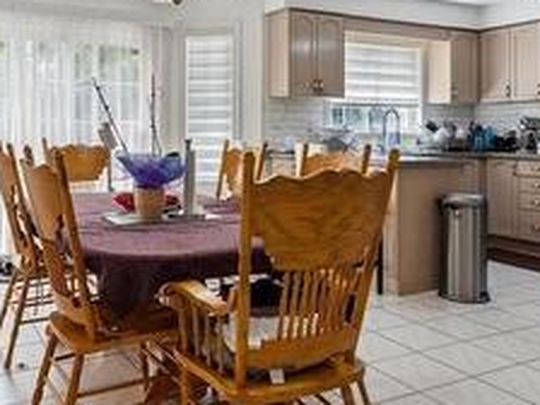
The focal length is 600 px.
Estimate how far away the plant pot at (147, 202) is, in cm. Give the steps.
Edges: (149, 187), (149, 222)
Actual size ~ 14.1 cm
Size in pixels = 222 - 187 = 35 px
Distance from the camera = focal length * actual size / size in pixels = 600 * 14.1 / 35 = 241.7 cm
